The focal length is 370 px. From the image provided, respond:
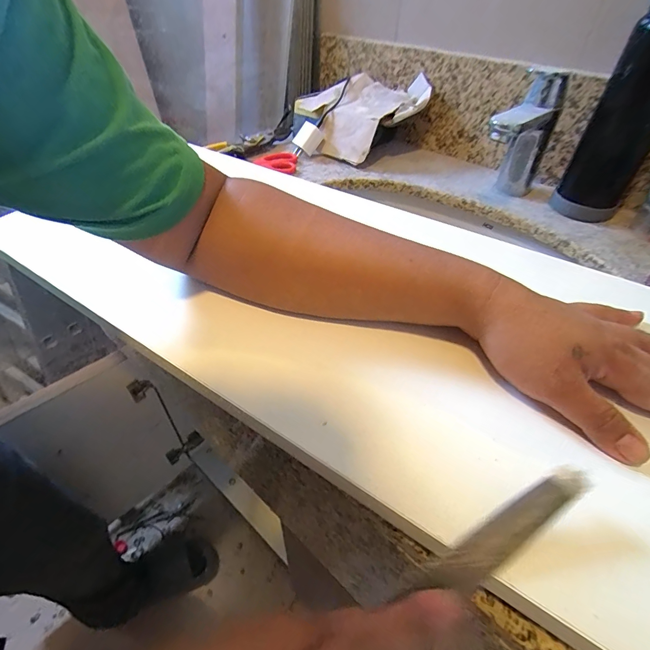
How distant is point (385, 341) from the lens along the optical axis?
0.289m

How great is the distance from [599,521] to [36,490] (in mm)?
637

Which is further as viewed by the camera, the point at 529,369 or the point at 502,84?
the point at 502,84

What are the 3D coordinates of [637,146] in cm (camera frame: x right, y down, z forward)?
(43.0, -24.6, 50.3)

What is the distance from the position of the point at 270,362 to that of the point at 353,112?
542mm

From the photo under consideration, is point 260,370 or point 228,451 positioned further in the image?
point 228,451

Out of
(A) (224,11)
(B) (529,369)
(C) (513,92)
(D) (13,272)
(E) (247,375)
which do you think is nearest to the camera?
(B) (529,369)

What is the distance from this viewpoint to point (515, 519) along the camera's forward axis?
0.609 feet

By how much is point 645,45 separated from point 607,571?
54.6cm

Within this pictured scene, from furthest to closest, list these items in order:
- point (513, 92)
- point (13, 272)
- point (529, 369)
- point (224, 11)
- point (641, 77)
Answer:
point (13, 272) → point (224, 11) → point (513, 92) → point (641, 77) → point (529, 369)

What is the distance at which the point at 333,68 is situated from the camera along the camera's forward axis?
2.437 ft

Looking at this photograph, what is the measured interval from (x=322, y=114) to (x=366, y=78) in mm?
119

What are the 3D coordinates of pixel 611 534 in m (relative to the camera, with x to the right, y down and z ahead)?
(0.150, 0.110, 0.191)

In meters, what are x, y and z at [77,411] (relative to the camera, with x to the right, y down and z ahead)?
(-0.466, 0.164, 0.688)

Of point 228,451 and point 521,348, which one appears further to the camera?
point 228,451

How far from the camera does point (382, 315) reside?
0.275m

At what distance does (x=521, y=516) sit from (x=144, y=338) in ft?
0.905

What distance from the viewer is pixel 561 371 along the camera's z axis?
0.717 feet

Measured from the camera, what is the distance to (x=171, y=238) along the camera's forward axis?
29.1cm

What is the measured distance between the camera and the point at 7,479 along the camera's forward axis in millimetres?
476

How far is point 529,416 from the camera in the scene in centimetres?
24.2

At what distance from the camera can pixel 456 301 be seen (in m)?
0.244

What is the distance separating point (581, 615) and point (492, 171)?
2.084ft
